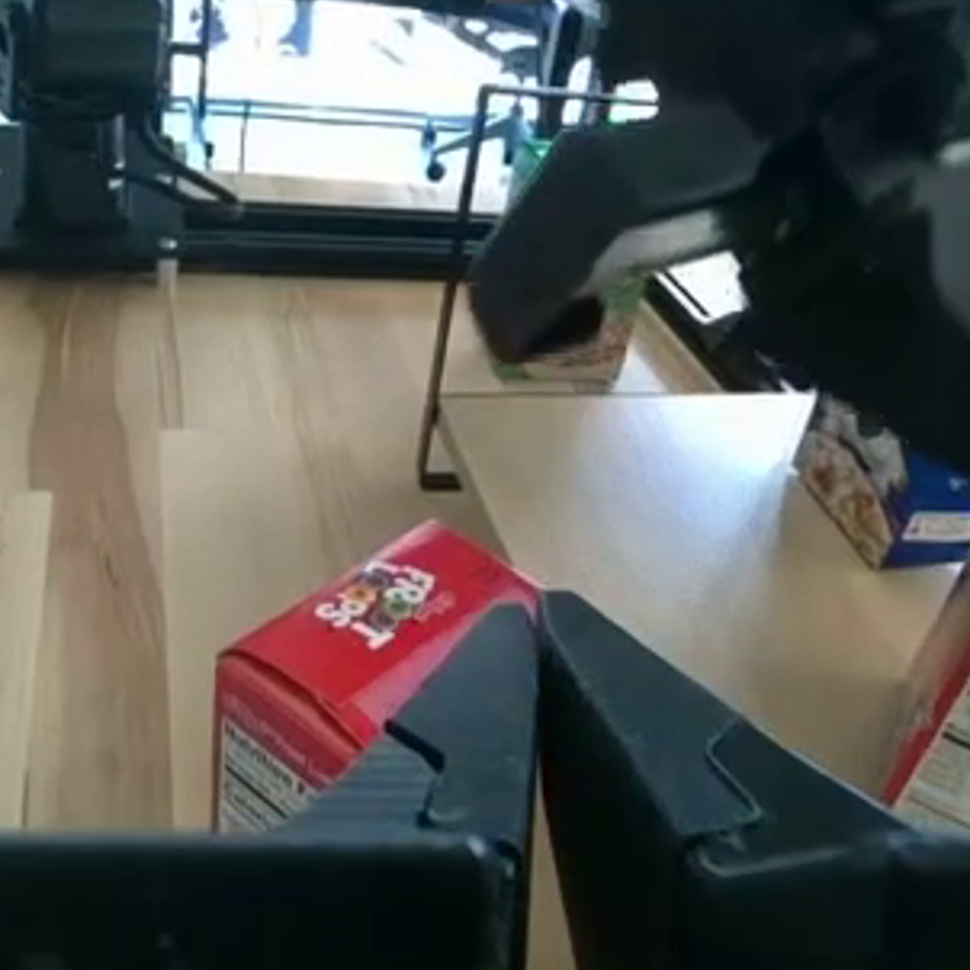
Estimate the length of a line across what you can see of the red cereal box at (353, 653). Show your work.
Actual span ≈ 7.7 cm
Edges: (215, 771), (477, 548)
Span in pixels = √((477 − 215)² + (771 − 548)²) = 344 px
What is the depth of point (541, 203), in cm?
17.3
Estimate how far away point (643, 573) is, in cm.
37.9
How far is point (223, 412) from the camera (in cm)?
50.9
